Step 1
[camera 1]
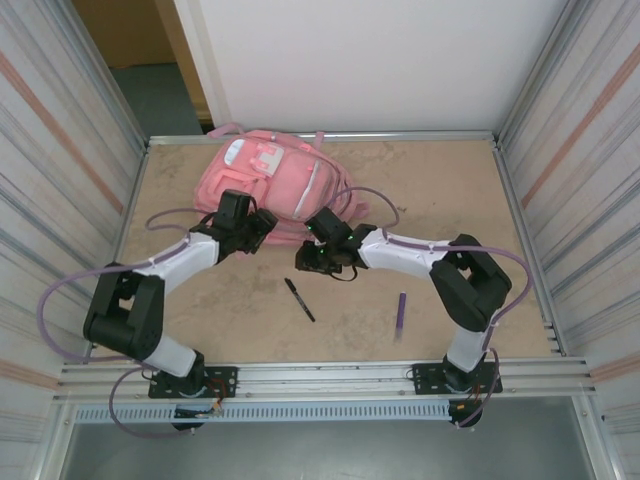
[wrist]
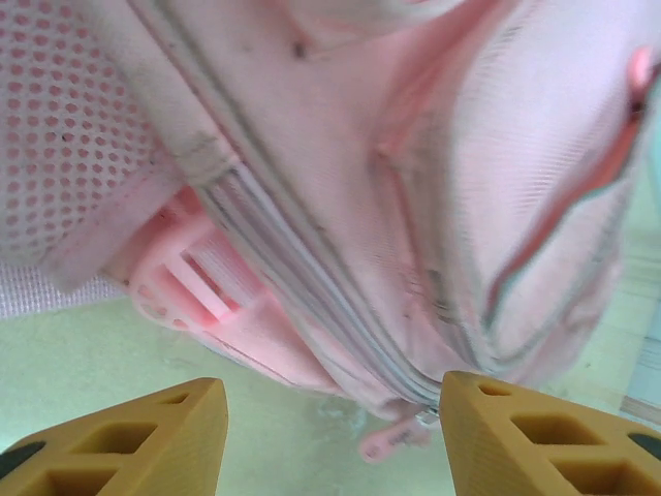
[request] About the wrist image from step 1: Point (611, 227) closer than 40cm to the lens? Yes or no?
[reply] yes
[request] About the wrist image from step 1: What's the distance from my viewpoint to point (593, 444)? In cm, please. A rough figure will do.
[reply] 6cm
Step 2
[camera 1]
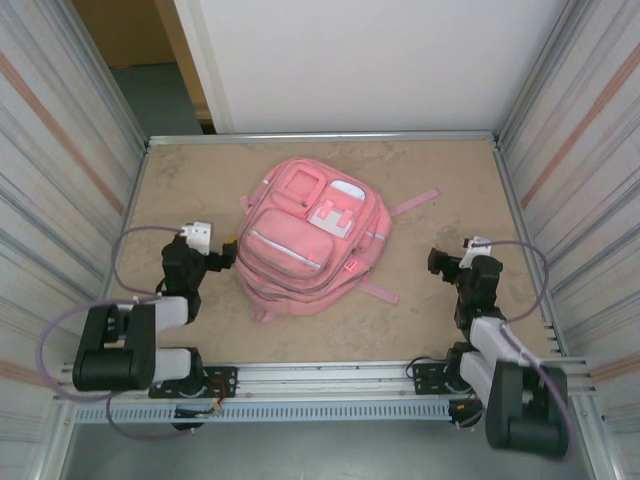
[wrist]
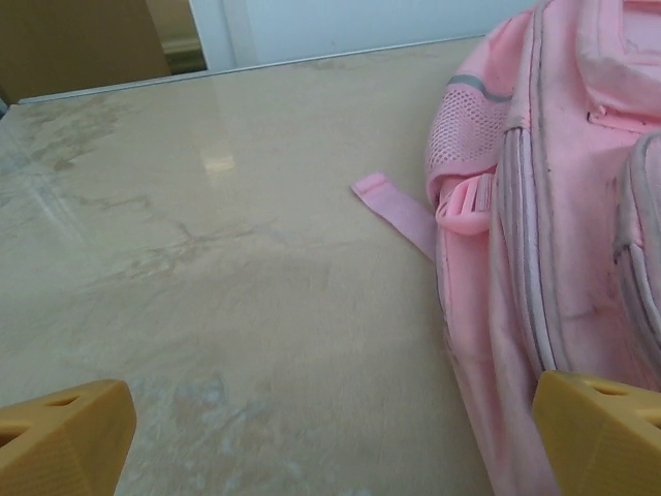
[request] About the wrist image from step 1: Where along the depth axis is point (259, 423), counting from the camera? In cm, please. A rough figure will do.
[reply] 18cm
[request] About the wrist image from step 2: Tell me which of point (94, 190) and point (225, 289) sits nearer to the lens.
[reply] point (225, 289)
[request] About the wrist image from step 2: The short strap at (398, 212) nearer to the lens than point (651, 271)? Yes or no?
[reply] no
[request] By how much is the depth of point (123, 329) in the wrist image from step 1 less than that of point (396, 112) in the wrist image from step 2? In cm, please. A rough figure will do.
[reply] 20cm
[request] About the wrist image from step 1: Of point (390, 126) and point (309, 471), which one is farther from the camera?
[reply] point (309, 471)
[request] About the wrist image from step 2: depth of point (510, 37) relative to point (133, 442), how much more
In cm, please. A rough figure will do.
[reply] 10cm
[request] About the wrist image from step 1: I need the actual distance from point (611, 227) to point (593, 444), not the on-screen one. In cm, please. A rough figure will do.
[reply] 17cm
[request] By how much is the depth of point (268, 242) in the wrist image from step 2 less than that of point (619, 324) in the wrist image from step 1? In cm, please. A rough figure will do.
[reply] 28cm
